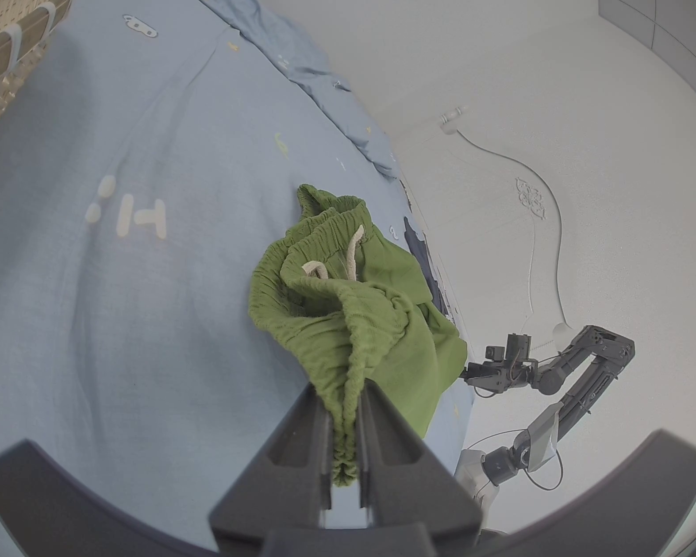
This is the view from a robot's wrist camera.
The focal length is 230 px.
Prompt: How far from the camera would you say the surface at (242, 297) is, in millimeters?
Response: 151 mm

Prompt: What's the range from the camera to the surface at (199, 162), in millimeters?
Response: 148 mm

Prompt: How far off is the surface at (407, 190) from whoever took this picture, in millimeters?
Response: 1203 mm

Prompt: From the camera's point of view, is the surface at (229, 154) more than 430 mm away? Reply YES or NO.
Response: NO

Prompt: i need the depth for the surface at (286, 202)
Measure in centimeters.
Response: 23.6 cm

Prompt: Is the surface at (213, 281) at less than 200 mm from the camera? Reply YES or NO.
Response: YES

